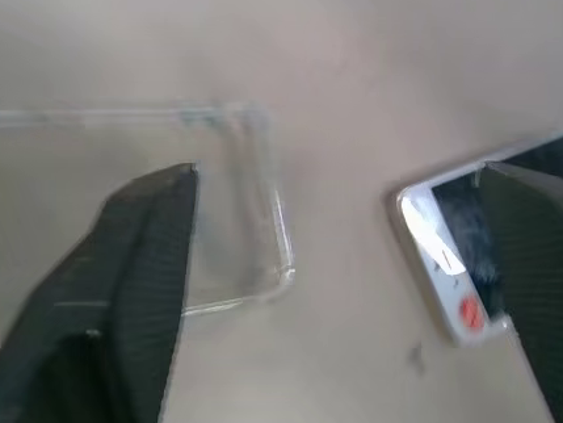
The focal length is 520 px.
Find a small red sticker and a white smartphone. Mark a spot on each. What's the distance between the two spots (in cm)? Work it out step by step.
Small red sticker: at (471, 313), depth ≈ 17.5 cm
White smartphone: at (436, 210), depth ≈ 18.5 cm
Offset in the image plane ≈ 3.5 cm
Depth offset = 18.5 - 17.5 = 1.0 cm
Straight-line distance = √(offset in the image plane² + depth offset²) = √(3.5² + 1.0²) = 3.6 cm
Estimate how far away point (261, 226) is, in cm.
16.1
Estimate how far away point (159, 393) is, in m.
0.075
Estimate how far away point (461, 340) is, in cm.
17.0
